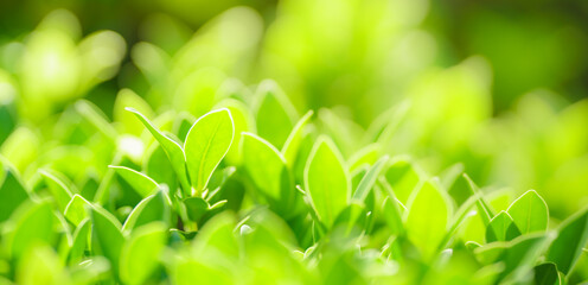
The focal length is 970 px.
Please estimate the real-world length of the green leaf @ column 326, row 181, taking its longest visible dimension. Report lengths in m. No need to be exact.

Approximately 0.03 metres.

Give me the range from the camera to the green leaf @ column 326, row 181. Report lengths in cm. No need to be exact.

It's roughly 31 centimetres from the lens.

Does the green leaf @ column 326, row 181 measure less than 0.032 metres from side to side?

Yes

